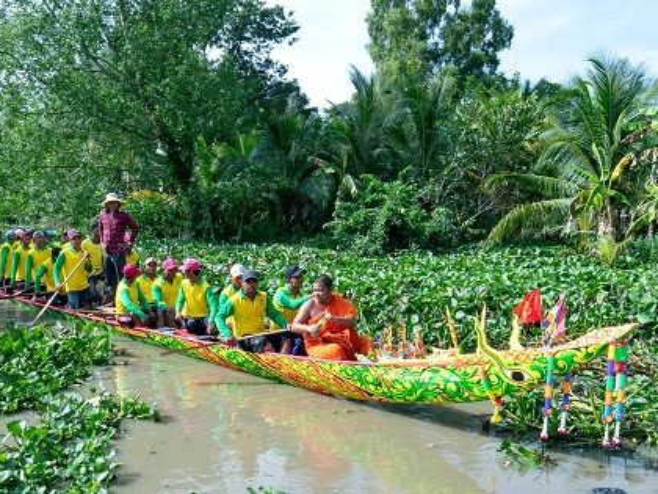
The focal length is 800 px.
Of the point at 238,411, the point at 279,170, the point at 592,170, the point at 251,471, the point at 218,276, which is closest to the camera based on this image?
the point at 251,471

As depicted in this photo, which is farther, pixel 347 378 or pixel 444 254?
pixel 444 254

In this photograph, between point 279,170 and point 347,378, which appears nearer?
point 347,378

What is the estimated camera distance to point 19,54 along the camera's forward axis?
18.2 m

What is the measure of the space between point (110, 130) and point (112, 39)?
2.27 m

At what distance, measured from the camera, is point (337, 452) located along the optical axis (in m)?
6.92

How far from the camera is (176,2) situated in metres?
18.8

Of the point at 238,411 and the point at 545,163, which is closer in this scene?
the point at 238,411

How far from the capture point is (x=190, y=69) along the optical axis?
62.1ft

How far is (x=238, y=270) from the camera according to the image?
9.05 meters

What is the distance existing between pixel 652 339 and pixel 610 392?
3411 mm

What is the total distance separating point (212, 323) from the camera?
971 centimetres

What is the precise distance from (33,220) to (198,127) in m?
5.00

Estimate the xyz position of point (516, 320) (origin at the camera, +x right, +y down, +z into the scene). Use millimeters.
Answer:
(1527, 602, 6629)

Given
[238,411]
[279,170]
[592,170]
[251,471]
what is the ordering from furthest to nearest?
[279,170] → [592,170] → [238,411] → [251,471]

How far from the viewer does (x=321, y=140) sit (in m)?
22.8

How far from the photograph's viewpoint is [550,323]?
21.0 ft

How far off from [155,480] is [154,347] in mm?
5303

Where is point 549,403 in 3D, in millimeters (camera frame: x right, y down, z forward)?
(1659, 1183, 6139)

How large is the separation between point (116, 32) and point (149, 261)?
10.0 meters

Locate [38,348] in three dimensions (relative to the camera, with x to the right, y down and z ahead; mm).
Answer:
(-3414, 1197, 9252)

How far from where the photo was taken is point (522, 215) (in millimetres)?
18150

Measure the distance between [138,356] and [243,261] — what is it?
14.4 ft
